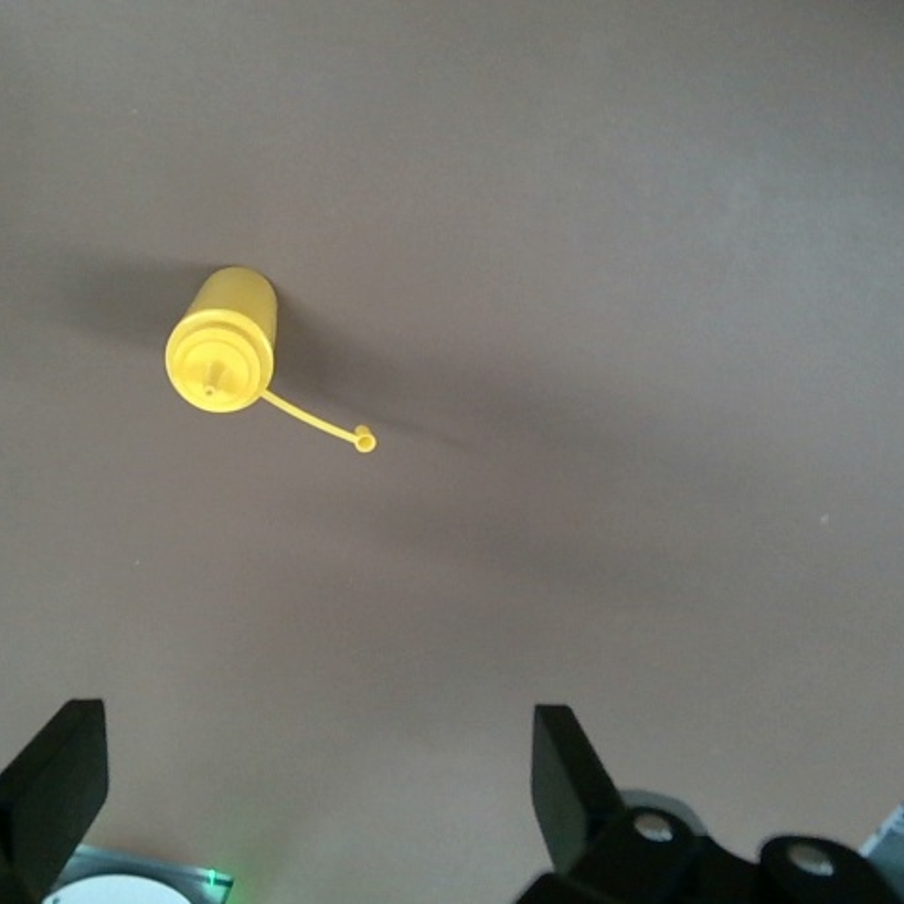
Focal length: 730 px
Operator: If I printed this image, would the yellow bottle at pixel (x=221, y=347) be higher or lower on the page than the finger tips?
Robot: In the image, the yellow bottle at pixel (x=221, y=347) appears higher than the finger tips.
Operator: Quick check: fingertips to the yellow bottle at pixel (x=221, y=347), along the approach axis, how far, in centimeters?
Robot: Close to 16cm.
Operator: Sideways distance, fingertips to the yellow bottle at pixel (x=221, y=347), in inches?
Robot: Roughly 2in to the left.
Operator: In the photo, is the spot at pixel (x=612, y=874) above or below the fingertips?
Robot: In the photo, the spot at pixel (x=612, y=874) is below the fingertips.
